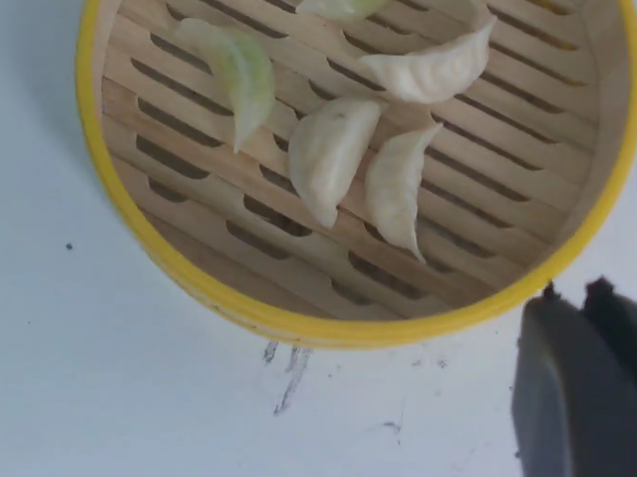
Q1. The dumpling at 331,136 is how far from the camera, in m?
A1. 0.335 m

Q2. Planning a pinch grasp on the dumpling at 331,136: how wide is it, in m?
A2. 0.030 m

